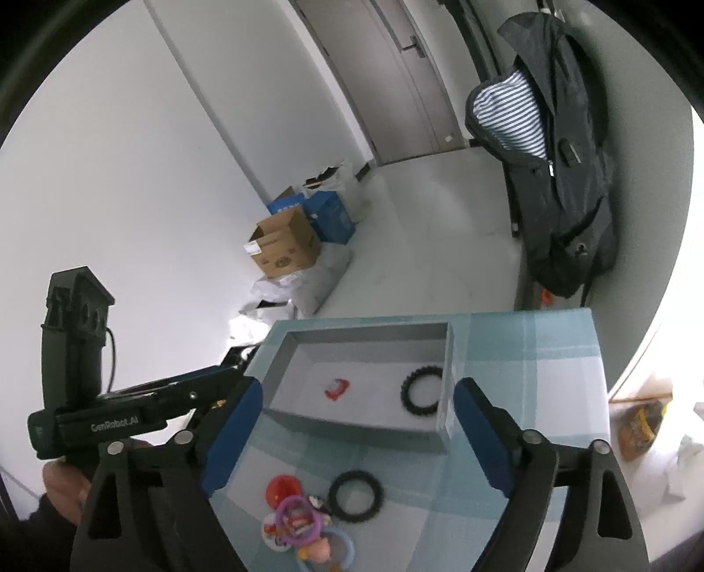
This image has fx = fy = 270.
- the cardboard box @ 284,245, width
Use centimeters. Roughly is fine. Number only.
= 30
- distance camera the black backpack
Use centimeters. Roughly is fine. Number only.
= 28
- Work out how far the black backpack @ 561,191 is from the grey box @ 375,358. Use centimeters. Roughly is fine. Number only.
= 34
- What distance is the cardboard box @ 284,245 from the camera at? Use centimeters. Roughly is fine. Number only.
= 107
